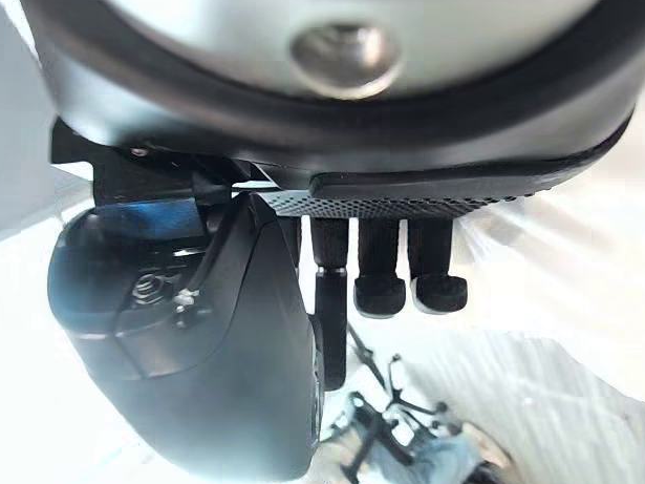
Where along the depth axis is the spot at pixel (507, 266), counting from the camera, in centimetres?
17.0 cm

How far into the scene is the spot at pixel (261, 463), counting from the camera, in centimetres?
7.3 cm

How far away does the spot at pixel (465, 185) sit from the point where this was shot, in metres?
0.062 m

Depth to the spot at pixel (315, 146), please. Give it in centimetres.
5.2 cm

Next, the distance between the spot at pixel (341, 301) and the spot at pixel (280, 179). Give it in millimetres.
83 mm

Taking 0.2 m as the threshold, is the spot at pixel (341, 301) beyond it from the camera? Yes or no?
no

